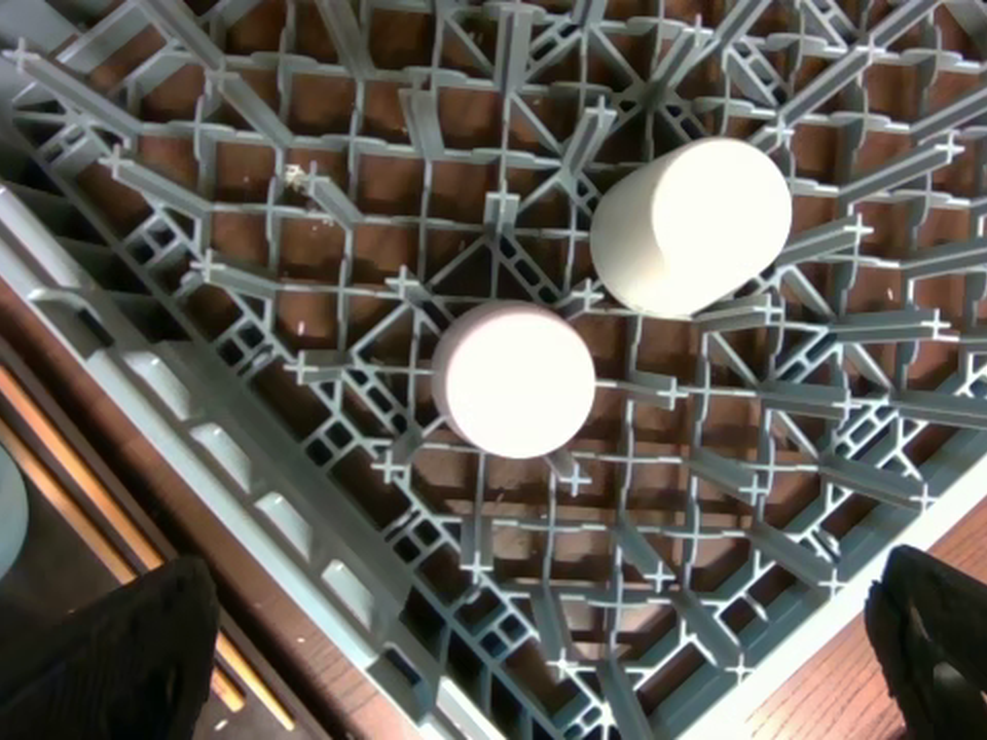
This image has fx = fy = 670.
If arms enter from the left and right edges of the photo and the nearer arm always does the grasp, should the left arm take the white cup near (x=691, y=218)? No
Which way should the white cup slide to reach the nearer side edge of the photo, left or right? Right
